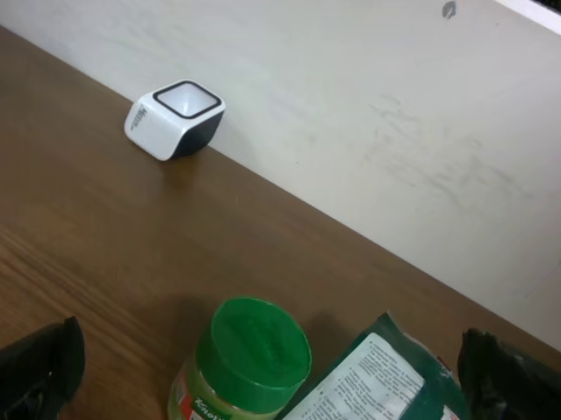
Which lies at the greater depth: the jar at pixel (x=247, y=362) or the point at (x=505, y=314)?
the point at (x=505, y=314)

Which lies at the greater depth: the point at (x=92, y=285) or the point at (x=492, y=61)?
the point at (x=492, y=61)

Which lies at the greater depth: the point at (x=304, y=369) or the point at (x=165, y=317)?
the point at (x=165, y=317)

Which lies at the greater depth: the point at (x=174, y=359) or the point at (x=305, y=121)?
the point at (x=305, y=121)

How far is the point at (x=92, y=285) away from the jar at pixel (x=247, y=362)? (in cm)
16.6 cm

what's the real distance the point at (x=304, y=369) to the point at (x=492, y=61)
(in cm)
49.0 cm

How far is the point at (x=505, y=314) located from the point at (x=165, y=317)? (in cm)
57.7 cm

